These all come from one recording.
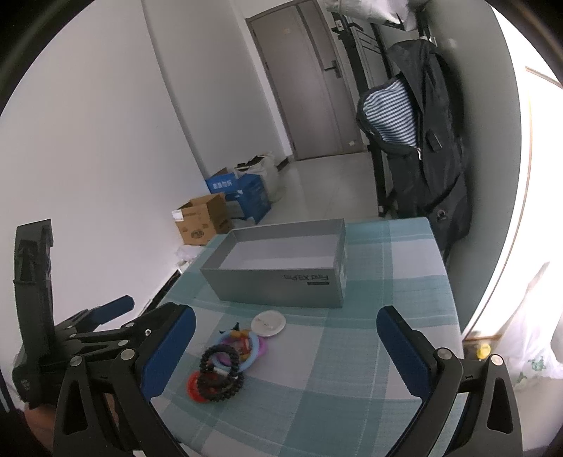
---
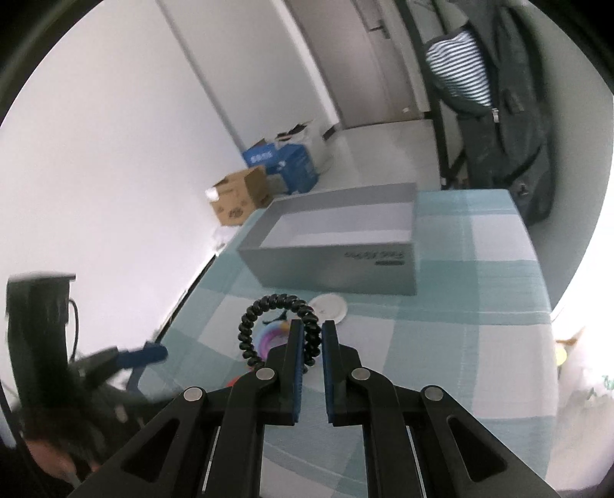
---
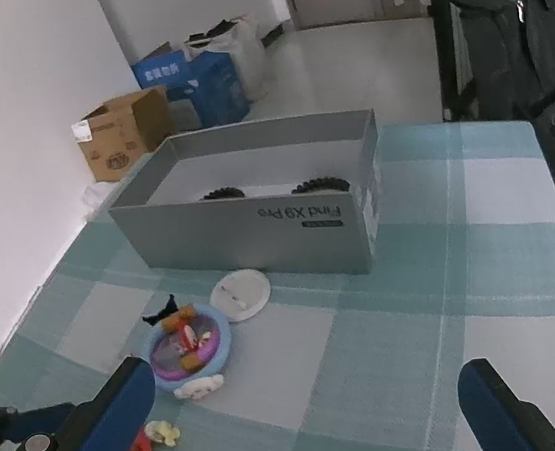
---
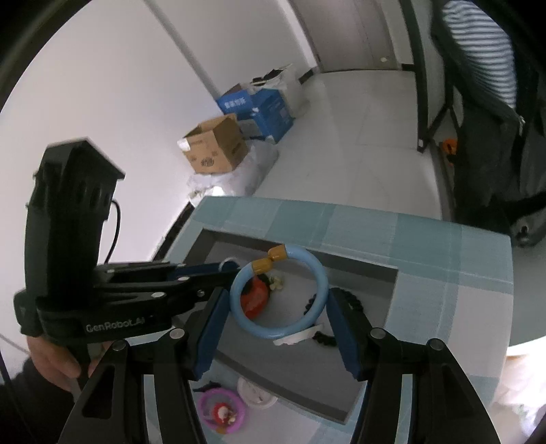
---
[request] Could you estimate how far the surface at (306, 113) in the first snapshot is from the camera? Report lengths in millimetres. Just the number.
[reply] 2139
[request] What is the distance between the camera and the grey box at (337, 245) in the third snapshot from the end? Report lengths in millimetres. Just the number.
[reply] 188
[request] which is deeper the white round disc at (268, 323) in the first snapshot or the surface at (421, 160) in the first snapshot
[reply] surface at (421, 160) in the first snapshot
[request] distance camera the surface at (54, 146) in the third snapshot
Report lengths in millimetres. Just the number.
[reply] 1026
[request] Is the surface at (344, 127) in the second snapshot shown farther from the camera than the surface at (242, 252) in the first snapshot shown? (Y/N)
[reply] Y.
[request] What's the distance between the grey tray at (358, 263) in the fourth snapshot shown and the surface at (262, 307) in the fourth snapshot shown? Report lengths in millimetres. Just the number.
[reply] 104
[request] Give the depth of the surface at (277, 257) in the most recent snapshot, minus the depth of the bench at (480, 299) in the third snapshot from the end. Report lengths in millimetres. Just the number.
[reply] -40
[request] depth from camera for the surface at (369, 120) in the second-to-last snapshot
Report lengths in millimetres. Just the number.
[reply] 242
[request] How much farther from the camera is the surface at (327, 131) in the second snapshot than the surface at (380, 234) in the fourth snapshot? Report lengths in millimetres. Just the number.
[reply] 1948
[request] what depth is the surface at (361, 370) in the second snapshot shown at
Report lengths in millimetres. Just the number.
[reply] 79
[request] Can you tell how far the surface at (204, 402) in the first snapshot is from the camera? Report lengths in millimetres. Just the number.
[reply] 172
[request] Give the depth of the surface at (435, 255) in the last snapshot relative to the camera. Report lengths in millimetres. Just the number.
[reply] 156
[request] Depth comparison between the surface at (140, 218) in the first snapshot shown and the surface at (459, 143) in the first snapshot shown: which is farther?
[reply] surface at (140, 218) in the first snapshot shown
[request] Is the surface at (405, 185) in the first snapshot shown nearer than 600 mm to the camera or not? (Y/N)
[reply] Y.
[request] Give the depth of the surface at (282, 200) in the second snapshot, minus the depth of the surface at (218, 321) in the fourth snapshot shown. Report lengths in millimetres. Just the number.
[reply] 202
